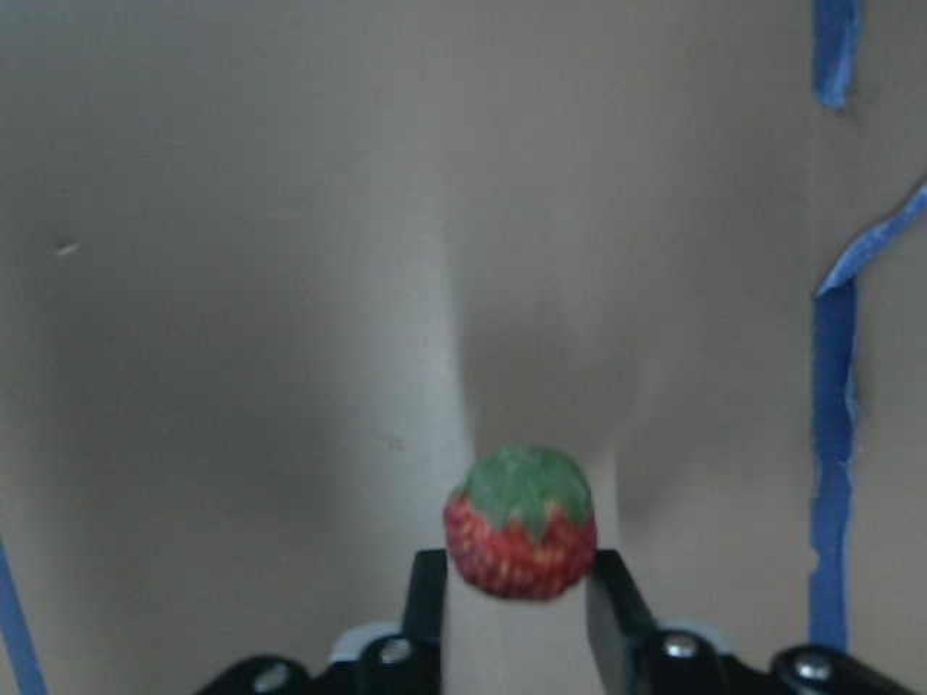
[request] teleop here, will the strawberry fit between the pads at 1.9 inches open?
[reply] Yep
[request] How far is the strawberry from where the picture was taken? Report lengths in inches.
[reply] Around 5.7 inches
